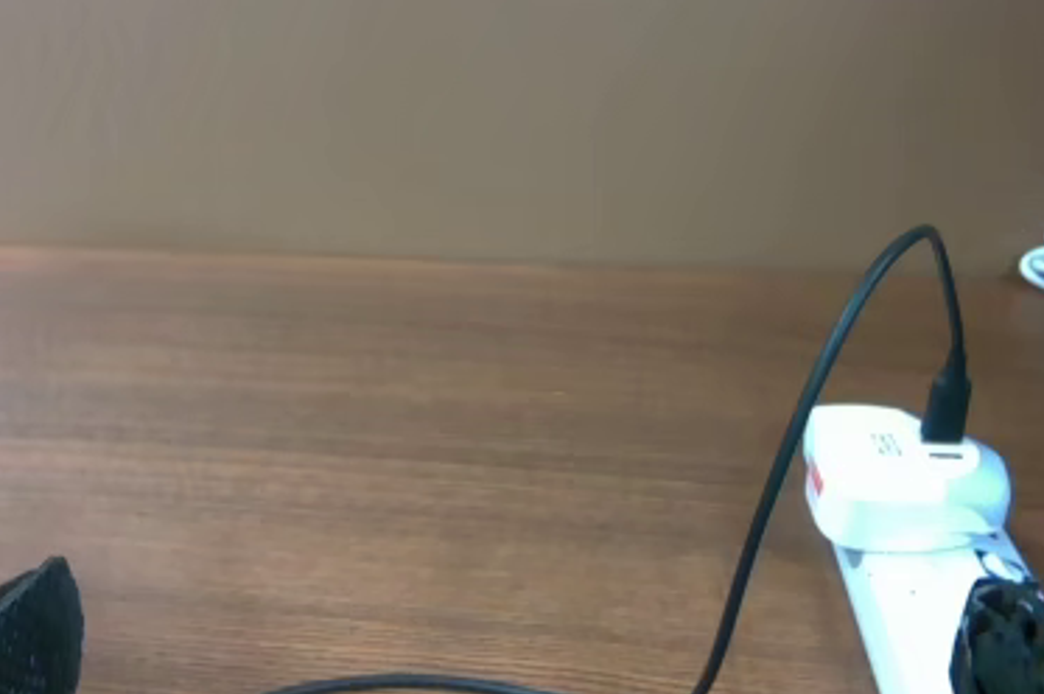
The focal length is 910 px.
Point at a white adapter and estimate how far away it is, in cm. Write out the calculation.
Pixel: (905, 493)
Edges: (854, 613), (1017, 554)
Size in the image = √((1017 − 854)² + (613 − 554)²) = 173 px
Actual size ≈ 6.5 cm
Distance from the camera = focal length × actual size ÷ size in the image = 910 × 6.5 ÷ 173 = 34.2 cm
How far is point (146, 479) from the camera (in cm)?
41.4
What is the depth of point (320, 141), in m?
0.618
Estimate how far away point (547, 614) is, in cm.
34.3
